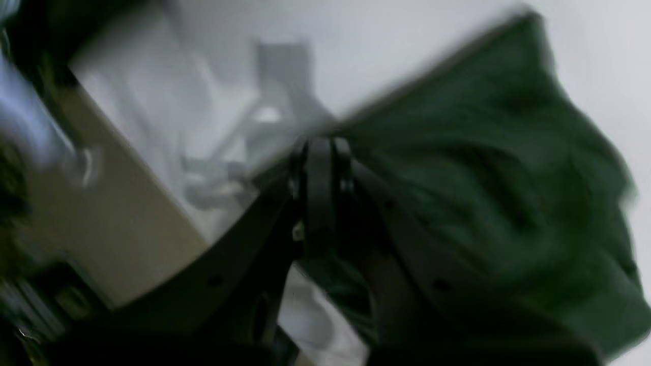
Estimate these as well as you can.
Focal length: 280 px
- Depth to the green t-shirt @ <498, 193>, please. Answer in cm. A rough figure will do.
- 16 cm.
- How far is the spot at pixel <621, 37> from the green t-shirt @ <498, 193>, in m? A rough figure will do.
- They're about 0.10 m apart.
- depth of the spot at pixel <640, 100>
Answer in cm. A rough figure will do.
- I'd estimate 15 cm.
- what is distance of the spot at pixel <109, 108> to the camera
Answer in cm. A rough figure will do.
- Roughly 23 cm from the viewpoint.
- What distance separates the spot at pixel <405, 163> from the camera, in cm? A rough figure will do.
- 17 cm.
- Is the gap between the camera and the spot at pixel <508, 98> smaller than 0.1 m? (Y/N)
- N.
